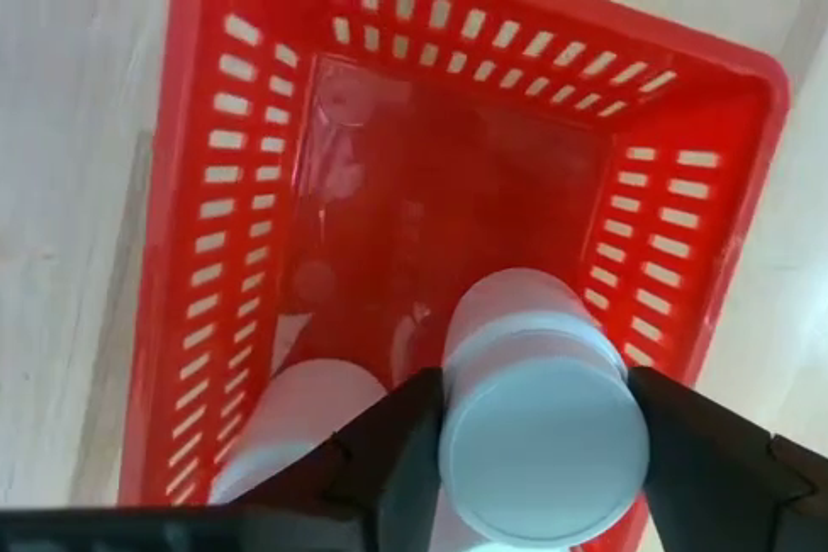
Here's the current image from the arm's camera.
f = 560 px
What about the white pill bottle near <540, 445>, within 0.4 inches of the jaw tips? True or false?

False.

